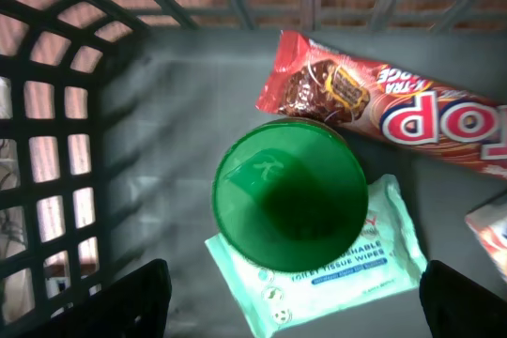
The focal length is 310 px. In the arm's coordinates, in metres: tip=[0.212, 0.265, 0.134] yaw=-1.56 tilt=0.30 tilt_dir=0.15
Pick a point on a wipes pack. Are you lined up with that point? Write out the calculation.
Wipes pack: at (284, 299)
Spot straight below the gripper: (294, 236)
Offset right in the image ~ -0.009 m
Offset up in the image ~ -0.069 m
Image right, in the arm's axes = (cos(yaw), sin(yaw)) = (cos(-1.56), sin(-1.56)) = (0.011, -1.000)
Image up, in the arm's axes = (-sin(yaw), cos(yaw)) = (1.000, 0.011)
Move = offset right * image right + offset up * image up = -0.009 * (0.011, -1.000) + (-0.069) * (1.000, 0.011) = (-0.069, 0.008) m
Goal = tip + move = (0.212, 0.265) + (-0.069, 0.008) = (0.143, 0.273) m
Distance to move = sqrt((-0.069)**2 + 0.008**2) = 0.069 m
Lined up (within 0.02 m)? 0.069 >= 0.02, so no
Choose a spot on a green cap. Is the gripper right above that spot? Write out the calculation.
Green cap: at (289, 189)
Spot straight below the gripper: (294, 236)
Offset right in the image ~ -0.003 m
Offset up in the image ~ 0.020 m
Image right, in the arm's axes = (cos(yaw), sin(yaw)) = (cos(-1.56), sin(-1.56)) = (0.011, -1.000)
Image up, in the arm's axes = (-sin(yaw), cos(yaw)) = (1.000, 0.011)
Move = offset right * image right + offset up * image up = -0.003 * (0.011, -1.000) + 0.020 * (1.000, 0.011) = (0.020, 0.003) m
Goal = tip + move = (0.212, 0.265) + (0.020, 0.003) = (0.232, 0.268) m
Distance to move = sqrt(0.020**2 + 0.003**2) = 0.02022 m
Lined up (within 0.02 m)? 0.02022 >= 0.02, so no
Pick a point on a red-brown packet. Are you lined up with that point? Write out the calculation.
Red-brown packet: at (335, 88)
Spot straight below the gripper: (294, 236)
Offset right in the image ~ 0.022 m
Offset up in the image ~ 0.068 m
Image right, in the arm's axes = (cos(yaw), sin(yaw)) = (cos(-1.56), sin(-1.56)) = (0.011, -1.000)
Image up, in the arm's axes = (-sin(yaw), cos(yaw)) = (1.000, 0.011)
Move = offset right * image right + offset up * image up = 0.022 * (0.011, -1.000) + 0.068 * (1.000, 0.011) = (0.068, -0.021) m
Goal = tip + move = (0.212, 0.265) + (0.068, -0.021) = (0.280, 0.244) m
Distance to move = sqrt(0.068**2 + (-0.021)**2) = 0.071 m
Lined up (within 0.02 m)? 0.071 >= 0.02, so no
